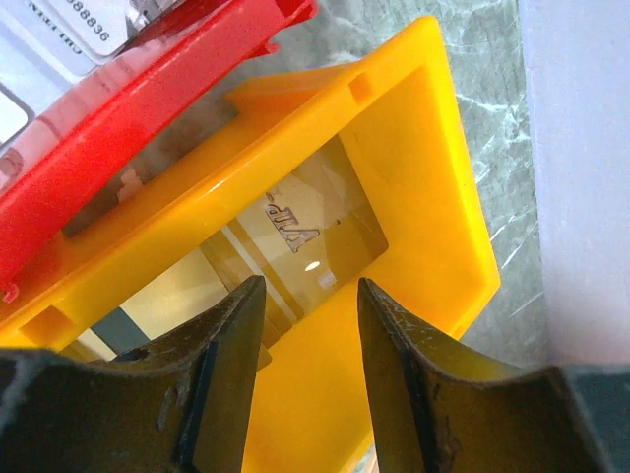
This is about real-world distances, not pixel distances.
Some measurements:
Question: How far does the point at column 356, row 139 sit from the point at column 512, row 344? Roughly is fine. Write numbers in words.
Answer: Thirty-three centimetres.

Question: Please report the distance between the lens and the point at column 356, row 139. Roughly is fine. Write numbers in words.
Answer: Sixteen centimetres.

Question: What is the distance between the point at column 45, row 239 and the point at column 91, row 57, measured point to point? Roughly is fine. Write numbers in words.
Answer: Eight centimetres.

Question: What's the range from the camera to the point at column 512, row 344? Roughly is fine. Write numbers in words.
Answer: Thirty-nine centimetres.

